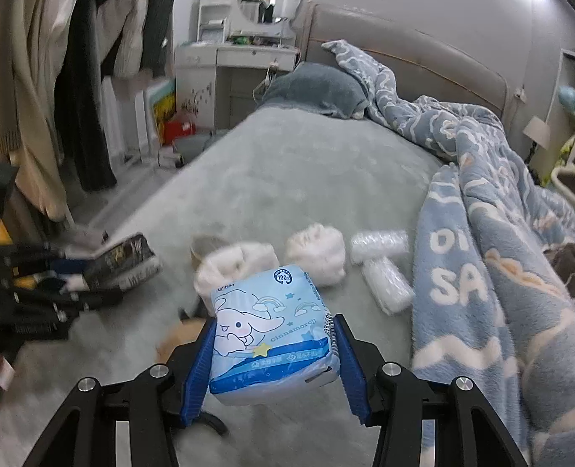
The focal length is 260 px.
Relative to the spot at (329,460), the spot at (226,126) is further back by 1.62 m.
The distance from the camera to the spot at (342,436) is 0.14 m.
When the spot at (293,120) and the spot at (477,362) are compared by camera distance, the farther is the spot at (293,120).
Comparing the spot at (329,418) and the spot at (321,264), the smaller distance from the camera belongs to the spot at (329,418).
